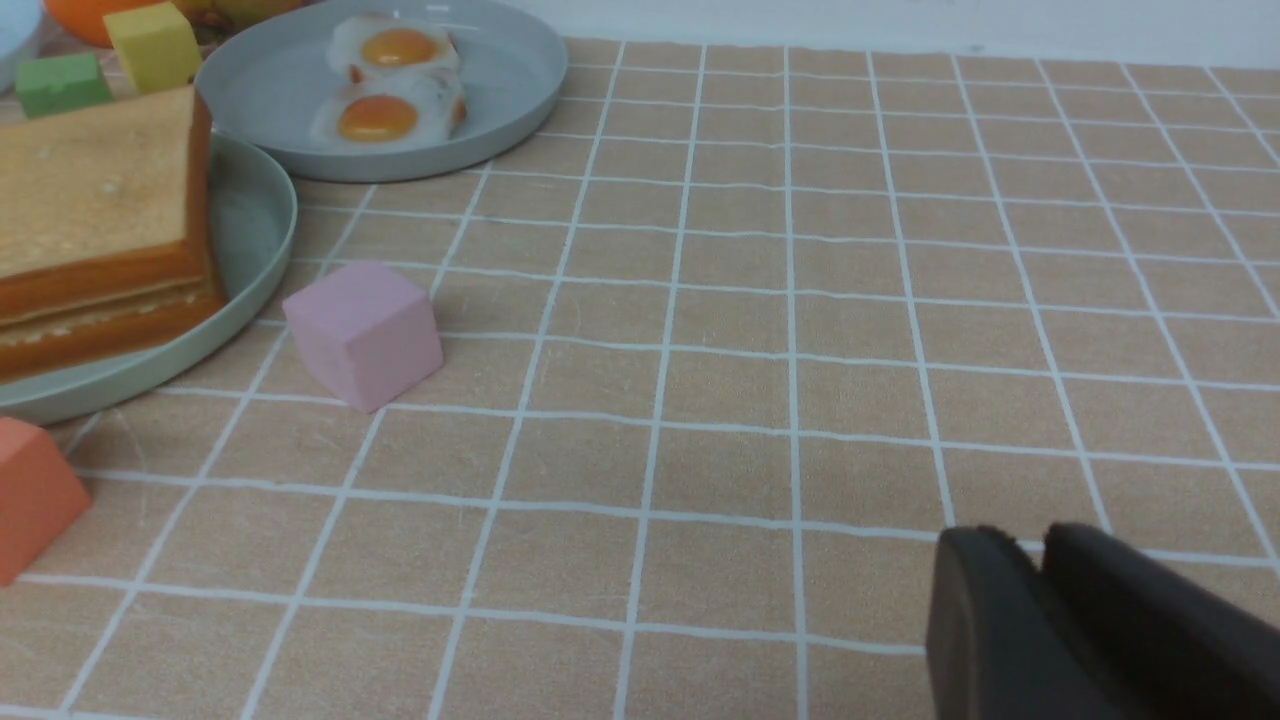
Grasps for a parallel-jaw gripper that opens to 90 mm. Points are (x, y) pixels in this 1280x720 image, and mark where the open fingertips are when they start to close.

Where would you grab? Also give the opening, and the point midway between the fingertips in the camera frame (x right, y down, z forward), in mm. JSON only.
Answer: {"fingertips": [[305, 412], [444, 313]], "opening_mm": 65, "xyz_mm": [-100, -6, 324]}

